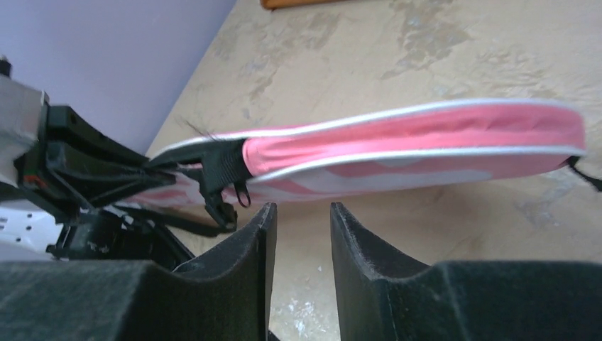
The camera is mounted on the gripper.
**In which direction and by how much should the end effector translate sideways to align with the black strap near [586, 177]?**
236 mm right

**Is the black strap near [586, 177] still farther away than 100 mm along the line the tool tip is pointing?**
Nope

